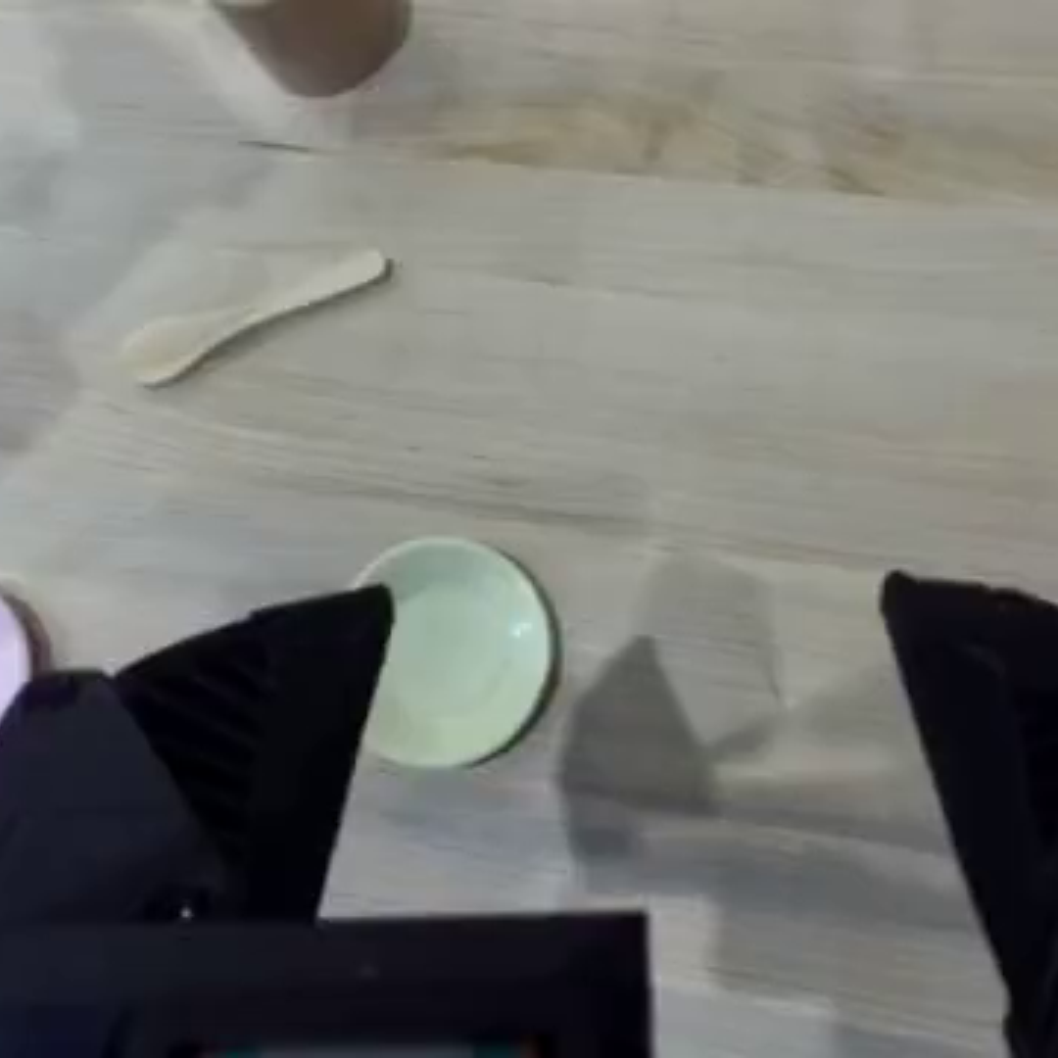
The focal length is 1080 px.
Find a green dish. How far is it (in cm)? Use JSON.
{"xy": [456, 653], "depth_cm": 37.7}
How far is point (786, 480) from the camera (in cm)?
37.6
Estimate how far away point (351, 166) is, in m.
0.422
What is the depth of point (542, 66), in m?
0.418
